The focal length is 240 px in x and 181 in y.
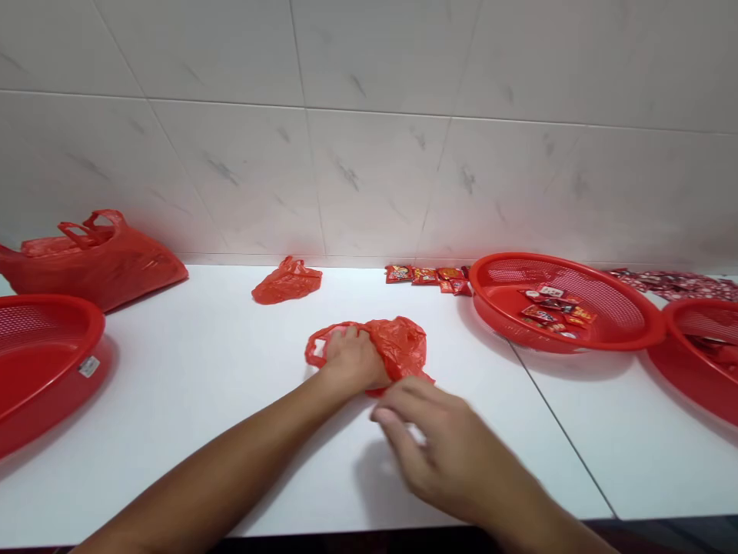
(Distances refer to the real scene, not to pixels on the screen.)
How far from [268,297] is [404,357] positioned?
1.212 feet

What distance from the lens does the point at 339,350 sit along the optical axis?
349mm

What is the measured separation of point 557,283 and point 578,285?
51 millimetres

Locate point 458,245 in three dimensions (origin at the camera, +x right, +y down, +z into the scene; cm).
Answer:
(24.6, -11.5, 65.8)

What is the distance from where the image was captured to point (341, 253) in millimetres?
665

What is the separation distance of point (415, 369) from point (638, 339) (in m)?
0.402

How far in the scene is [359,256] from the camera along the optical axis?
2.228 ft

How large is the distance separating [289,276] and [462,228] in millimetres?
456

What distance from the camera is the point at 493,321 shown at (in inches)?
20.76

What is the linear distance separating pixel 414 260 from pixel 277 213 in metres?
0.387

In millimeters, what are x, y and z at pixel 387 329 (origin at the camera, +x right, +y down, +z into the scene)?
(29, 114, 393)

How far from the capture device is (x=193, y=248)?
653 millimetres

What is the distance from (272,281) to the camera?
565 millimetres

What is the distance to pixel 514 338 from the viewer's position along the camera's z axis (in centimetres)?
48.7

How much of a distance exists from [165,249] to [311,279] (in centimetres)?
34.6

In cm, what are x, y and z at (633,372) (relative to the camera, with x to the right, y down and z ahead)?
(51.9, 24.8, 45.1)

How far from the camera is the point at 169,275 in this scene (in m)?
0.603

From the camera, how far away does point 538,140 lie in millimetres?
432
